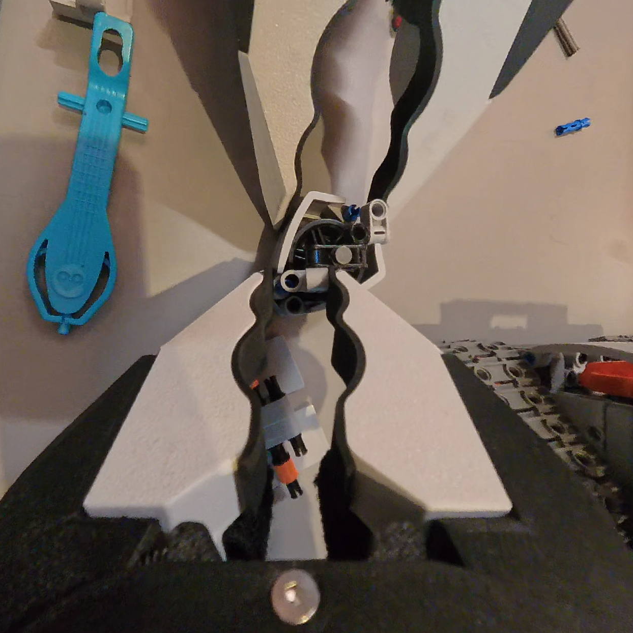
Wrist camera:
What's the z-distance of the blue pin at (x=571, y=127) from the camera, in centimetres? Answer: approximately 23.8 cm
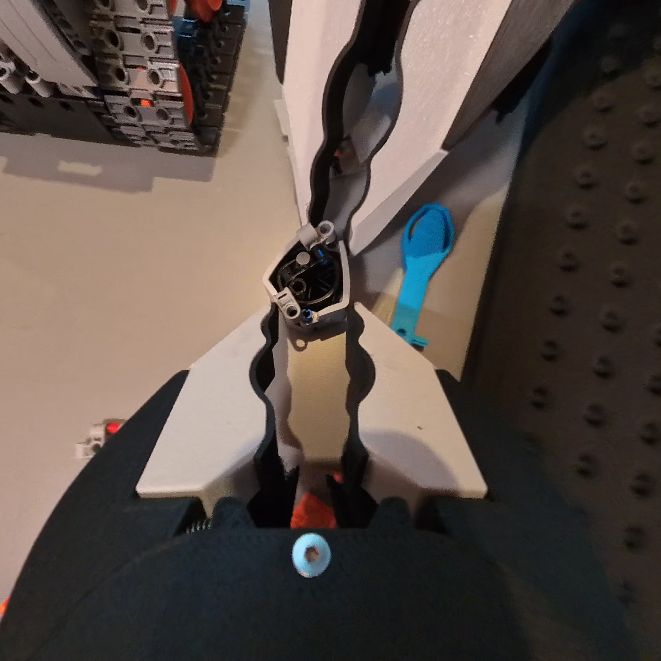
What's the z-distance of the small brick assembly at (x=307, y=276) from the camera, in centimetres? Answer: approximately 14.3 cm
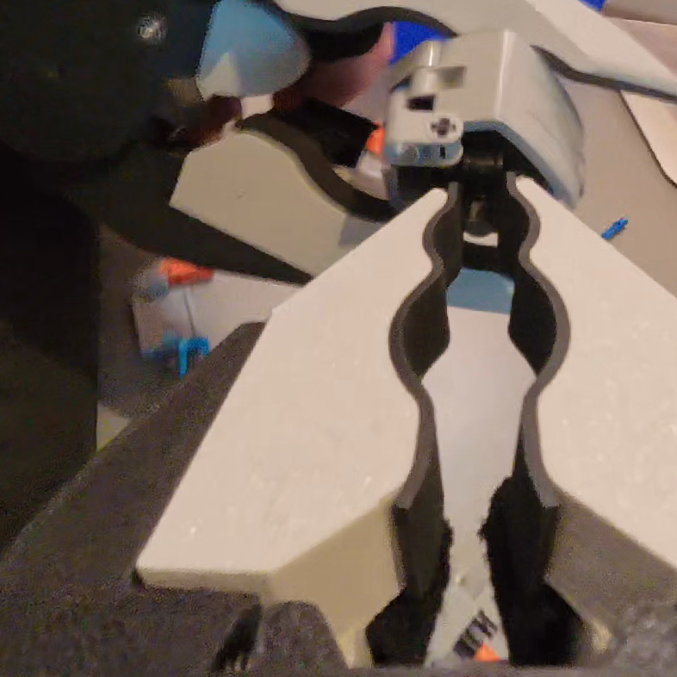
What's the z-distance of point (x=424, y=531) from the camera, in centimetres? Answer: approximately 7.8 cm
